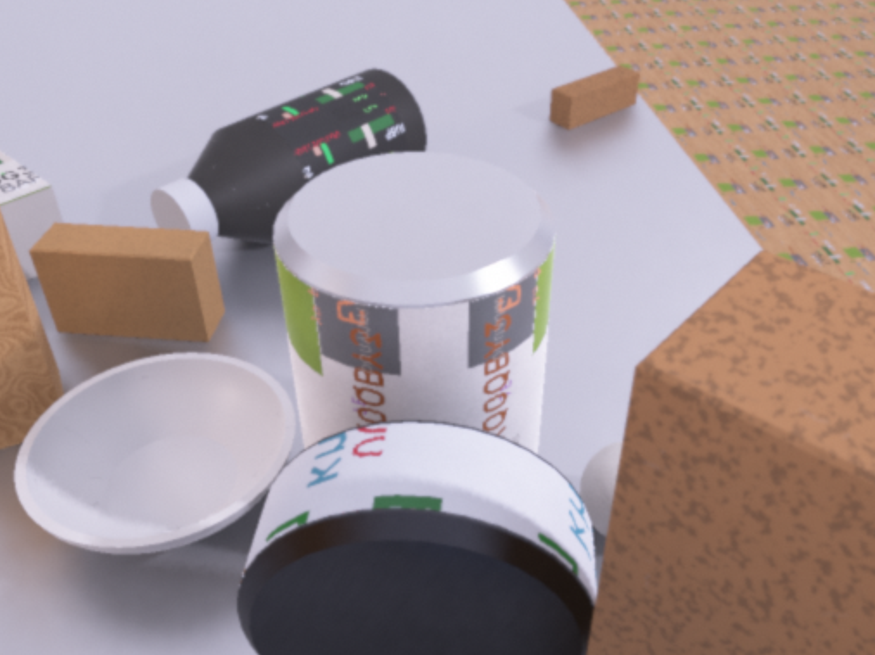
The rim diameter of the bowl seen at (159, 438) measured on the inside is 8.0 cm.
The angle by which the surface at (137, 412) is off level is 42 deg.
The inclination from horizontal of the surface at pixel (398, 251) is 0 deg.
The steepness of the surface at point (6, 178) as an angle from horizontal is 0 deg.
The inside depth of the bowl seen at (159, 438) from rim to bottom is 2.0 cm.
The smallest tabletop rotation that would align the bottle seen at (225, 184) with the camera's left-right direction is 49 deg.
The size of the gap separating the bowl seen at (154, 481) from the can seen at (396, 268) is 0.4 cm.
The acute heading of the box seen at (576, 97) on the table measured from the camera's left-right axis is 39 deg.
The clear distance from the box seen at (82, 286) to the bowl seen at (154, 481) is 3.7 cm.
